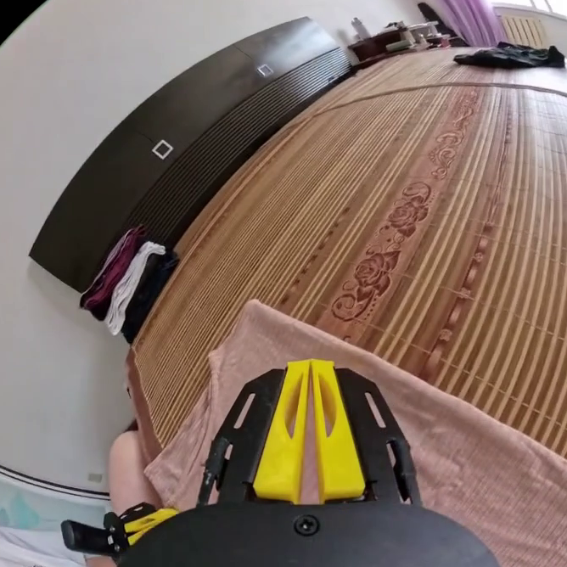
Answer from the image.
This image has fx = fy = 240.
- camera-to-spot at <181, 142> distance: 110.0 cm
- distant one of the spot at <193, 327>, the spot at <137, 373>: the spot at <137, 373>
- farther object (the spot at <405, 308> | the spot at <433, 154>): the spot at <433, 154>
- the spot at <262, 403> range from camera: 8.1 cm
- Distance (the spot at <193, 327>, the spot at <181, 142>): 109.3 cm
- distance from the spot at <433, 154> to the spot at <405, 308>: 28.9 cm
